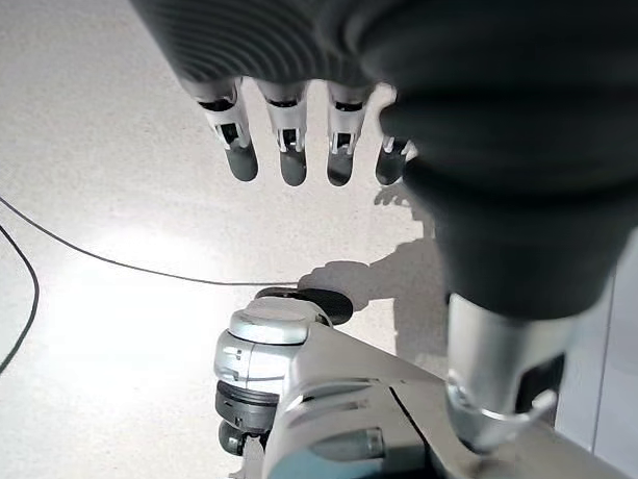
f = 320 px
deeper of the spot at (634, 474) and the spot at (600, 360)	the spot at (600, 360)
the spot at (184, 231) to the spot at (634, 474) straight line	82.8 centimeters
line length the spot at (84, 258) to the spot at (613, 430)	94.5 centimeters
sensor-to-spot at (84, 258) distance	59.2 centimeters
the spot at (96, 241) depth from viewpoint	60.0 centimeters
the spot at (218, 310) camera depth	62.0 centimeters
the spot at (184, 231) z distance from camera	62.6 centimeters
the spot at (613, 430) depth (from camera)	49.4 centimeters
